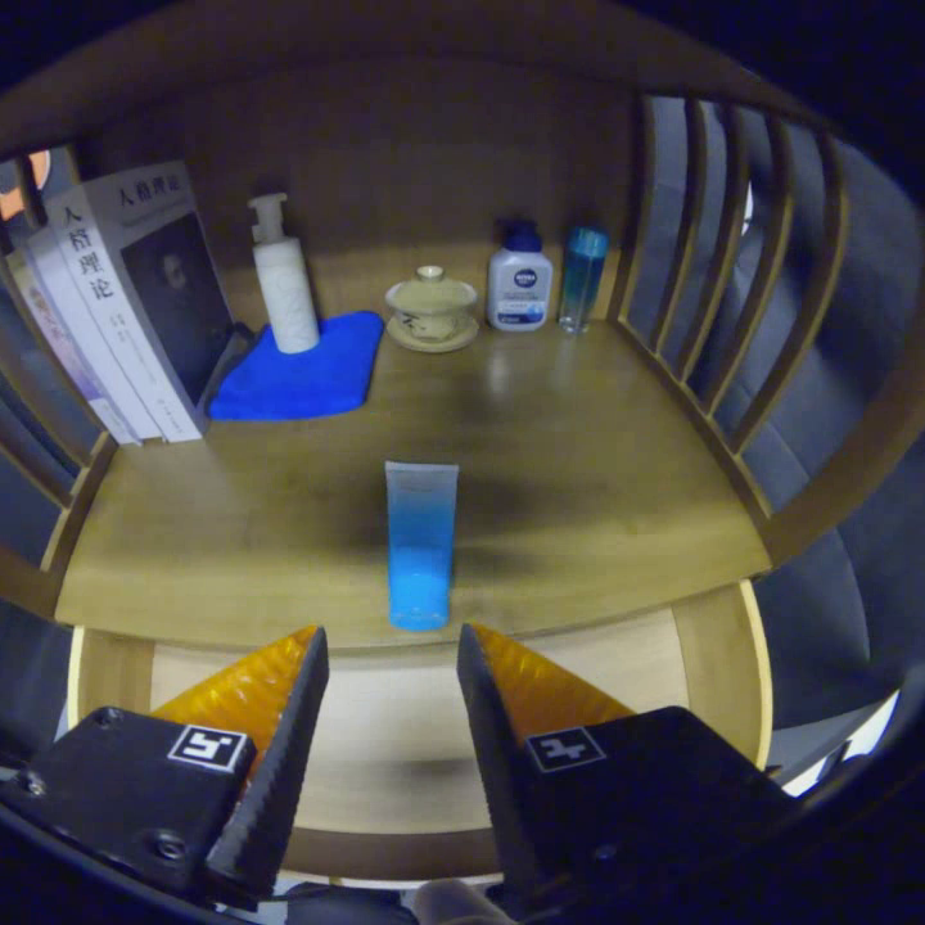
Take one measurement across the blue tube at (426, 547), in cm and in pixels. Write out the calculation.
Physical size ≈ 3.4 cm
Edges: (387, 545), (452, 549)
Size in pixels = √((452 - 387)² + (549 - 545)²) = 65 px
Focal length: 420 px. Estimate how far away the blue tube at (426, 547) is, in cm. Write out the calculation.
Depth = focal length · physical size / size in pixels = 420 · 3.4 / 65 = 22.0 cm
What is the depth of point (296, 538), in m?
0.243
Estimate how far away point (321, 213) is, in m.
0.297
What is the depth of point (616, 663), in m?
0.260
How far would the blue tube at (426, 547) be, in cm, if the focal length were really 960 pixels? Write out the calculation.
Depth = focal length · physical size / size in pixels = 960 · 3.4 / 65 = 50.2 cm
